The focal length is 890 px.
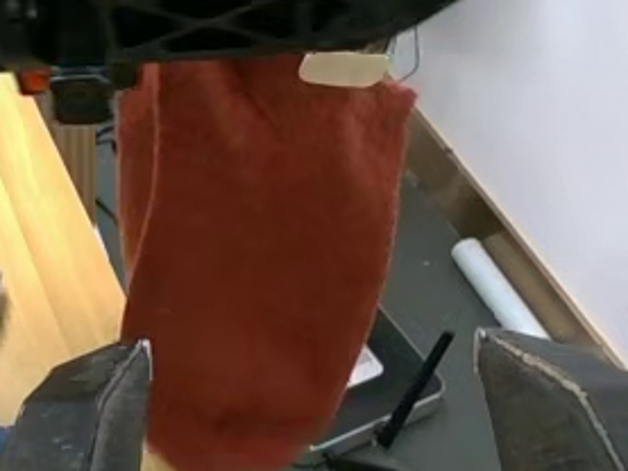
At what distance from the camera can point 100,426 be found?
7.5 cm

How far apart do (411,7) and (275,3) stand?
1.12 inches

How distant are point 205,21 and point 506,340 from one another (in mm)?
96

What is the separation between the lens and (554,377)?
0.280ft

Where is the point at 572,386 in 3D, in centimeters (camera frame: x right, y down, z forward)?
(2.3, 1.4, 8.1)

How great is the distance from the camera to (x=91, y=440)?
73 millimetres

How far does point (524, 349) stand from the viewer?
0.095 metres

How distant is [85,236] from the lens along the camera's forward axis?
17.09 inches

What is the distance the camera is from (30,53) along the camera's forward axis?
0.175 metres

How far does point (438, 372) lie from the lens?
47.82 inches

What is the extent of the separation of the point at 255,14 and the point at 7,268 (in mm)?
279

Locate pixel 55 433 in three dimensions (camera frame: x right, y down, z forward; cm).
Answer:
(-2.2, 1.7, 7.4)

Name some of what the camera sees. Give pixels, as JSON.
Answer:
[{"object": "rust-red sock", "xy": [259, 259]}]

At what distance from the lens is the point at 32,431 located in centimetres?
7.4
